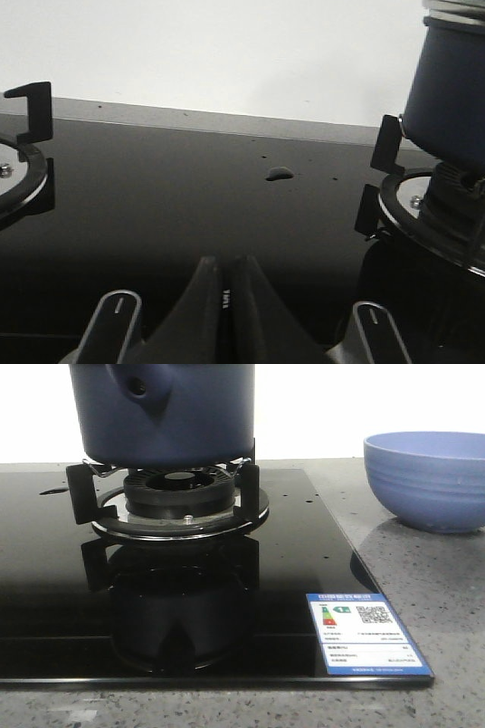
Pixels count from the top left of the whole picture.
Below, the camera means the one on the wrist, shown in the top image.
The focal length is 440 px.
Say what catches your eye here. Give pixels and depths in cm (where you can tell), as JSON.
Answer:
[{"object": "glass lid", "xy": [472, 8]}, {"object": "pot", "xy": [468, 99], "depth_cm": 27.5}]

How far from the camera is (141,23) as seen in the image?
0.514 metres

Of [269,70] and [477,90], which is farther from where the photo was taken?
[269,70]

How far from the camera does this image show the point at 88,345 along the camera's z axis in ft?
0.432

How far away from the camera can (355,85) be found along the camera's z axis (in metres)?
0.566

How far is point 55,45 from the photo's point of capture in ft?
1.694

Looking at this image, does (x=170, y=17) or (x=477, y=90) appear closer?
(x=477, y=90)

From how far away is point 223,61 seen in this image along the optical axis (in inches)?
21.31

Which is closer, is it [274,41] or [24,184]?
[24,184]

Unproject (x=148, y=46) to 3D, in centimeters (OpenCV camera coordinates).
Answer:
(-11.3, -16.2, 52.6)

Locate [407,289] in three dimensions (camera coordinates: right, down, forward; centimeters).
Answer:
(9.8, 6.4, 27.5)

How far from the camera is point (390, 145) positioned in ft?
1.291

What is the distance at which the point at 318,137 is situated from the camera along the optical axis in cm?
52.3

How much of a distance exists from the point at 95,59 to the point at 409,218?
0.396 meters

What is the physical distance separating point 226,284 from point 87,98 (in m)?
0.381

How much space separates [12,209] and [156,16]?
305 mm

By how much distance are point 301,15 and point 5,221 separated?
1.296 feet

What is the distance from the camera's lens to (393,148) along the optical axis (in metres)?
0.393
